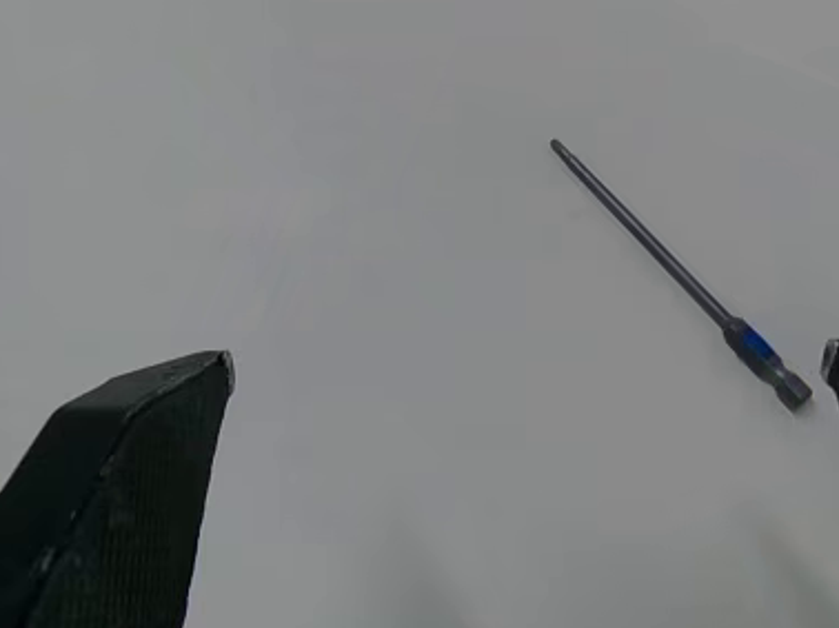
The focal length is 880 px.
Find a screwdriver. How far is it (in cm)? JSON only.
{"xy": [757, 356], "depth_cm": 19.8}
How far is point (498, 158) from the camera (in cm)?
23.6
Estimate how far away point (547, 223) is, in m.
0.225
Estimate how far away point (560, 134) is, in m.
0.239
